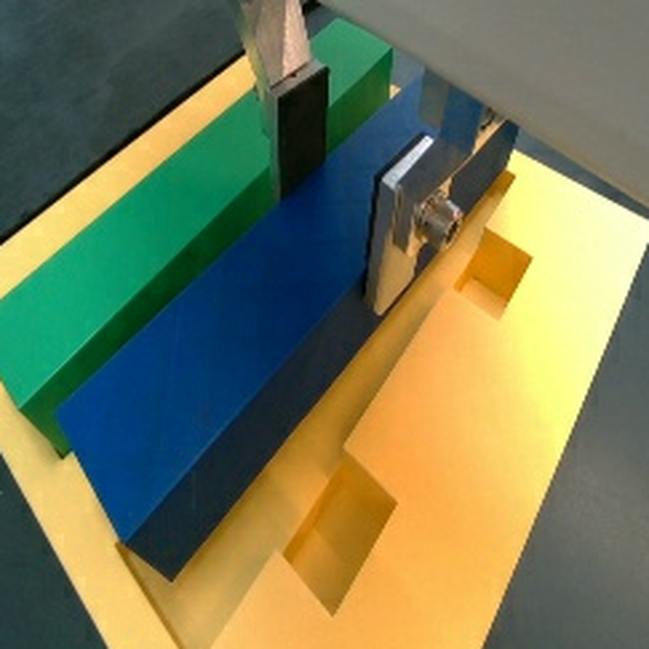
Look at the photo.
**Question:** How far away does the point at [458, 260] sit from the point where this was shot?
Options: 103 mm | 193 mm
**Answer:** 193 mm

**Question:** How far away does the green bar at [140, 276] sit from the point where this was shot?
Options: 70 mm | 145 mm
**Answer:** 145 mm

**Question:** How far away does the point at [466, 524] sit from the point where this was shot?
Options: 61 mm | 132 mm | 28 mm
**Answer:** 132 mm

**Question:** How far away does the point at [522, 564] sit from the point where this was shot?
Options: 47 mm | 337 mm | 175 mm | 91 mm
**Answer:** 175 mm

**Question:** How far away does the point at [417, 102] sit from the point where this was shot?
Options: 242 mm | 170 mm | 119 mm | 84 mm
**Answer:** 170 mm

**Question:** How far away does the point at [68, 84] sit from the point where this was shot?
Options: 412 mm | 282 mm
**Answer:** 282 mm

